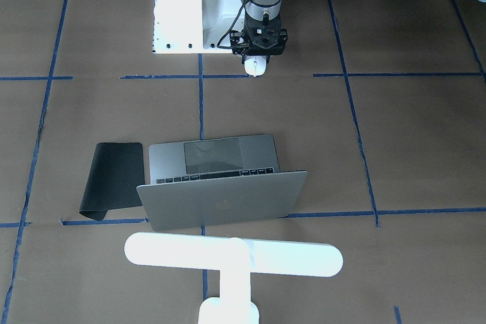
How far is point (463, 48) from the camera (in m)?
1.076
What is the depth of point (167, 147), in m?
0.890
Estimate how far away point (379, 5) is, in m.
1.132
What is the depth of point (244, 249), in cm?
45.6
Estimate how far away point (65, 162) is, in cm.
88.0
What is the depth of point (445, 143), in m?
0.950
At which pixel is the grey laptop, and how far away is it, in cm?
(216, 183), 65.2 cm
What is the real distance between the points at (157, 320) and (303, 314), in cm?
29.9
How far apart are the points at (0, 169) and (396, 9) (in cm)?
119.0
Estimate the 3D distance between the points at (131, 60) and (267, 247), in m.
0.748
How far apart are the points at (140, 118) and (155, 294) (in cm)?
43.3
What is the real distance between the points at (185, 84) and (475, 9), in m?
0.938
